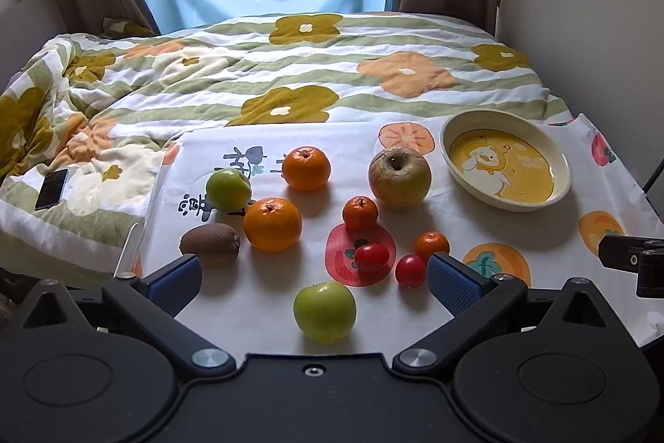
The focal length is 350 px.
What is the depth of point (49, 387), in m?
0.041
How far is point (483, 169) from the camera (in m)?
0.441
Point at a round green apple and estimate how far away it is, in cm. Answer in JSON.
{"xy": [323, 310], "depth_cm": 27.6}
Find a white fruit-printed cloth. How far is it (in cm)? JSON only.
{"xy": [532, 226], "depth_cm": 37.3}
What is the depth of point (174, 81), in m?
1.045
